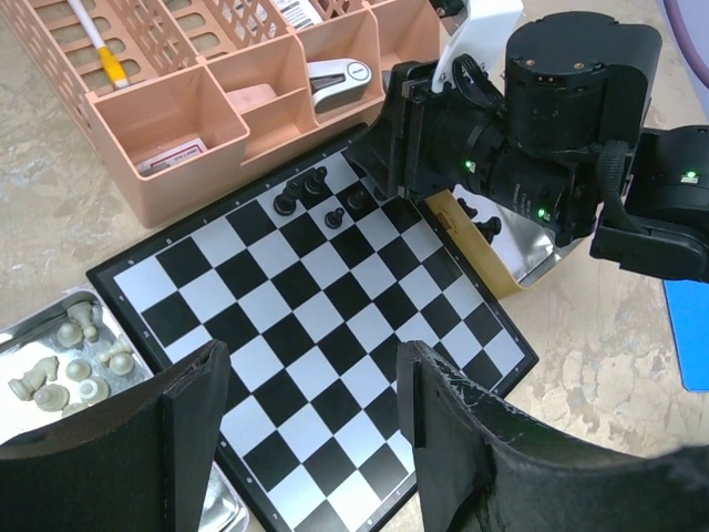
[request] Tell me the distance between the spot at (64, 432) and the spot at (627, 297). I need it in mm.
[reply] 587 millimeters.
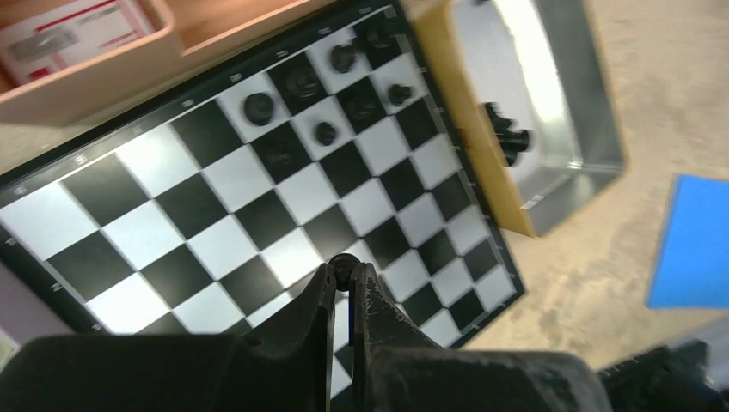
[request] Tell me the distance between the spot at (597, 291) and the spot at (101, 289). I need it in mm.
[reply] 447 millimeters.
